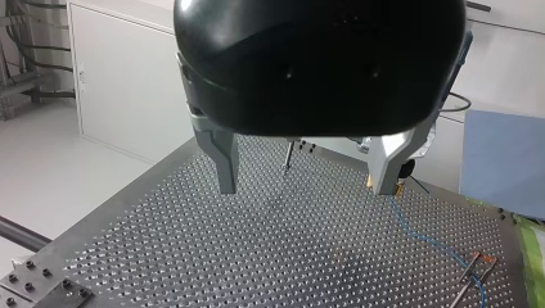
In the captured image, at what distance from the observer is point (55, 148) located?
197.5 centimetres

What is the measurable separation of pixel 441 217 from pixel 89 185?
4.971 ft

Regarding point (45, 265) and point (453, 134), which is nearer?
point (45, 265)

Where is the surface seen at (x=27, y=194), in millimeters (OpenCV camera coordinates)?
(-1062, 121, 1669)

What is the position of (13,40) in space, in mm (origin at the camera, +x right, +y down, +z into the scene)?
(-1423, -681, 2106)

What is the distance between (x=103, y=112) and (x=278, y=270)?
1.581 metres

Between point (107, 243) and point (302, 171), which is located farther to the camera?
point (302, 171)

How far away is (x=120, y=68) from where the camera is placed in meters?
1.763

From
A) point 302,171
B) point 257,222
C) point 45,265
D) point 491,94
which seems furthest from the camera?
point 491,94

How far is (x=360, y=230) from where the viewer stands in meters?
0.813

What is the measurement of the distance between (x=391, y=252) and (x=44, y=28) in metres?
2.182

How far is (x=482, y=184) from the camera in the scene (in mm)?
1062

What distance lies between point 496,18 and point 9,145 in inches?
84.56

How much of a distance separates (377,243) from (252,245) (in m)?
0.257

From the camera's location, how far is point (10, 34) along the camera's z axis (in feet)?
6.850

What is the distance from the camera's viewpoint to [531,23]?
1198 millimetres

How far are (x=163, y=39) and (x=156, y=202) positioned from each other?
3.472 feet

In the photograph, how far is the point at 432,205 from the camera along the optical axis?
943mm

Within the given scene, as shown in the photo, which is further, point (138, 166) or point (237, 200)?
point (138, 166)

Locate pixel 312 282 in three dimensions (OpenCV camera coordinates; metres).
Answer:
(0.062, 0.201, 0.670)

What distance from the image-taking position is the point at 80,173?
1.843 m

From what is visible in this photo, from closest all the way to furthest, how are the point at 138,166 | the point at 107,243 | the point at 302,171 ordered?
the point at 107,243 < the point at 302,171 < the point at 138,166

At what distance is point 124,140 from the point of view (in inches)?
77.62
